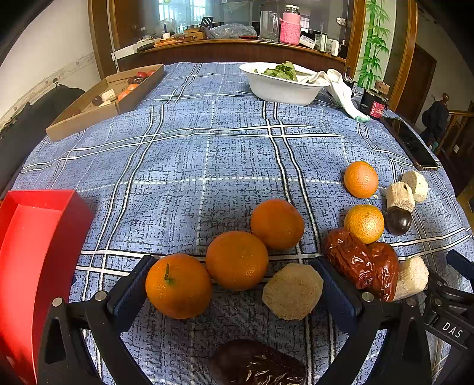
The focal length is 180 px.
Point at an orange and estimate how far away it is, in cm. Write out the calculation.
Location: (236, 256)
Endpoints: (205, 260), (268, 260)
Span in the image = 268 - 205 = 63 px
Real span ≈ 3.2 cm
Distance from the camera = focal length · real span / span in the image = 180 · 3.2 / 63 = 9.1 cm
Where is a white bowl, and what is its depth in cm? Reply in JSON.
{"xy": [270, 88], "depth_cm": 21.6}
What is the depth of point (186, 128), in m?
0.198
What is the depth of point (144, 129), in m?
0.204
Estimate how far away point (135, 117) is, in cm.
21.1
